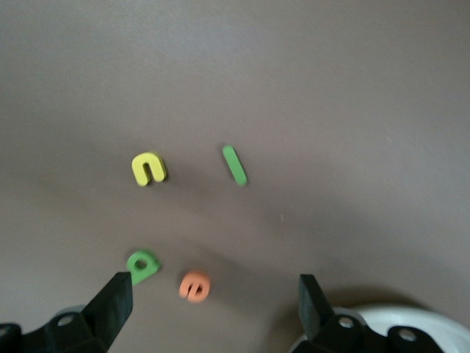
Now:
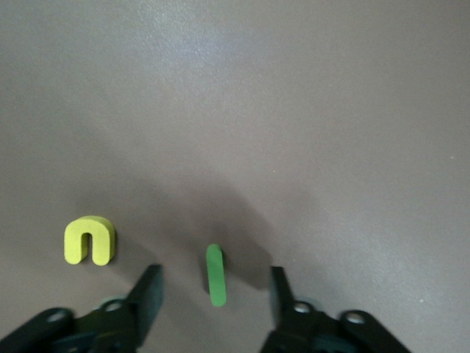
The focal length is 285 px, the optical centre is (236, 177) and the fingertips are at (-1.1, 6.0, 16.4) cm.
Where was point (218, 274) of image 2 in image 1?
[235, 162]
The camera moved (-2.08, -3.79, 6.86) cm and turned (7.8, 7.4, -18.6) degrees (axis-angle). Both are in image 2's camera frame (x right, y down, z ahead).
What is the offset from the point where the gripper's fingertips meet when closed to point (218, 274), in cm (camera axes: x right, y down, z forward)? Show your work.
Match in image 1: (235, 162)
Lens distortion: small
With the camera's turn undone = (235, 162) rotated by (-7.8, -7.4, 18.6) degrees = (197, 195)
Disparity in y = 195 - 274 = -79 px
Pixels from centre = 195 - 177 = 18 px
Depth = (focal length · move down - pixels from centre · move ahead) / disparity = (285 · (-3.79) - 18 · 6.86) / (-79) = (-1080.15 - 123.48) / (-79) = -1203.63 / (-79) = 15.2 cm
Right of the camera = (x - centre x) · depth / focal length = (218 - 236) · 15.2 / 285 = -1.0 cm
Down from the camera = (y - centre y) · depth / focal length = (274 - 177) · 15.2 / 285 = 5.2 cm
Offset = (right, down, depth) - fingertips = (-1.0, 5.2, 15.2) - (-1.1, 6.0, 16.4) = (0.1, -0.8, -1.2) cm
Is that point where the fingertips would close? yes
